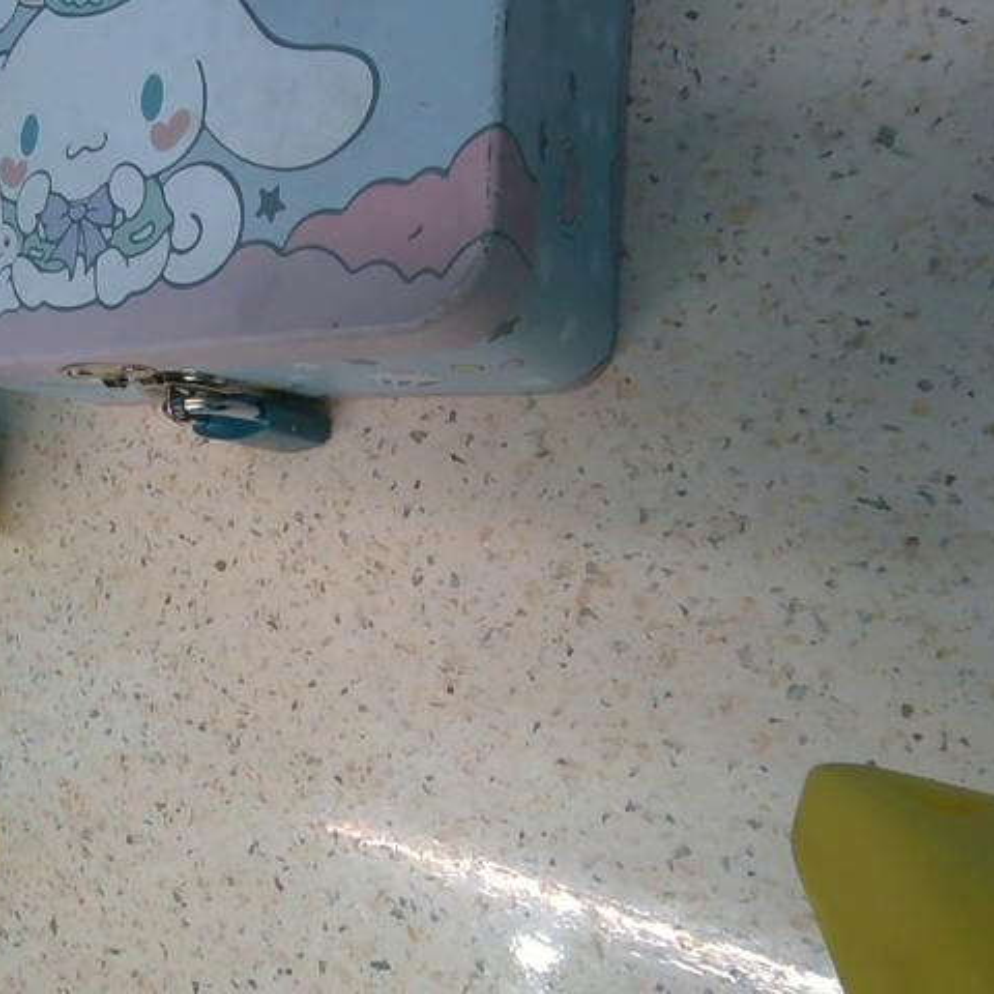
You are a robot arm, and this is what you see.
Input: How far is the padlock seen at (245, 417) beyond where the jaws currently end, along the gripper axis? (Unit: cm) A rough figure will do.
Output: approximately 11 centimeters
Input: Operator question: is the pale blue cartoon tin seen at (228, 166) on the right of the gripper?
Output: no
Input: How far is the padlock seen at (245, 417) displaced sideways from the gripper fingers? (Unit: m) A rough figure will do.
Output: left 0.03 meters
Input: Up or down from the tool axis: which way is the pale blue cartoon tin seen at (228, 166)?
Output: up
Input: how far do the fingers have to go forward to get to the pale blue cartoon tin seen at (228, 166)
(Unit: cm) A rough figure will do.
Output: approximately 8 centimeters
